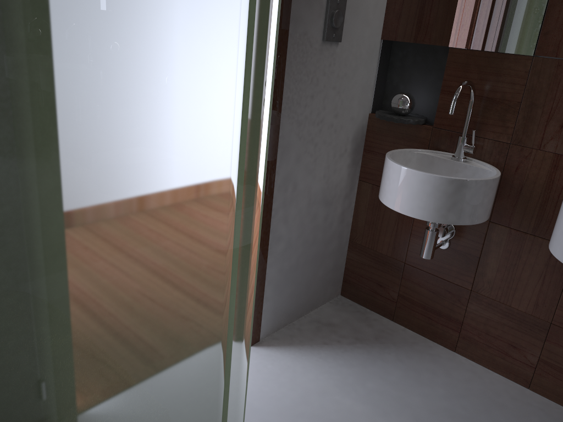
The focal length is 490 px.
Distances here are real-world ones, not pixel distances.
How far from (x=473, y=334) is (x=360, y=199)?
0.78 metres

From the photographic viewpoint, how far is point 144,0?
45 cm

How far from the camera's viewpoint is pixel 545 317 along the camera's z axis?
6.19 ft

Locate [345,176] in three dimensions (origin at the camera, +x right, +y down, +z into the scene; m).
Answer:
(0.29, -0.16, 2.23)

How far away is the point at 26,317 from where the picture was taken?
46cm

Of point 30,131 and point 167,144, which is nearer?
point 30,131

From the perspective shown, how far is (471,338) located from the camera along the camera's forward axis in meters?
2.11

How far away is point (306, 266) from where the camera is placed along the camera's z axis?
2.22m

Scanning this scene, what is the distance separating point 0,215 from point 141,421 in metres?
0.34

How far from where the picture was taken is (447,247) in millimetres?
2086

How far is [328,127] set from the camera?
2.02 metres

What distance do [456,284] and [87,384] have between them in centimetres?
185

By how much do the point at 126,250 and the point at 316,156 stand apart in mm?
1553

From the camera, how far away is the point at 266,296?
81.1 inches

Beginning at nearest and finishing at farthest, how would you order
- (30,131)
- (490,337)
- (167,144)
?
(30,131) → (167,144) → (490,337)

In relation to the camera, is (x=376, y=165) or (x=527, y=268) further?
(x=376, y=165)

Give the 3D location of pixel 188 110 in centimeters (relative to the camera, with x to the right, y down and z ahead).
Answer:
(-10, -11, 53)

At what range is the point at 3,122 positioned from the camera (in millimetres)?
395

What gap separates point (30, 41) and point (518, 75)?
1781mm

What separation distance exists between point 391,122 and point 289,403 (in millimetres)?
1243

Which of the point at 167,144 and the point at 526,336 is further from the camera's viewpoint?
the point at 526,336

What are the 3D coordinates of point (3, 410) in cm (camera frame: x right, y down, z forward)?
(-27, 19, 47)

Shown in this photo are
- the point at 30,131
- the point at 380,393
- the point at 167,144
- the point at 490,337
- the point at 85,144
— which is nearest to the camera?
the point at 30,131
